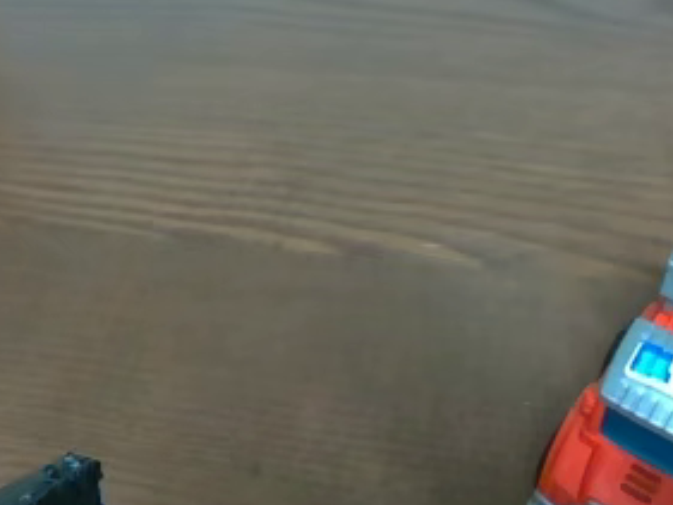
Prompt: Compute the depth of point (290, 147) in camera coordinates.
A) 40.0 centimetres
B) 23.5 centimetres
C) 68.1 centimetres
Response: A

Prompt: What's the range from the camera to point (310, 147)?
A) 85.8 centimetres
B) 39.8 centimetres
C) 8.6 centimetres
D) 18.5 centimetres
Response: B

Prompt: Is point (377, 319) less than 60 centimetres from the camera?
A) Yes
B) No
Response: A

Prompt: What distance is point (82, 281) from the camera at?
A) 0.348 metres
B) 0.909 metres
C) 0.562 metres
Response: A

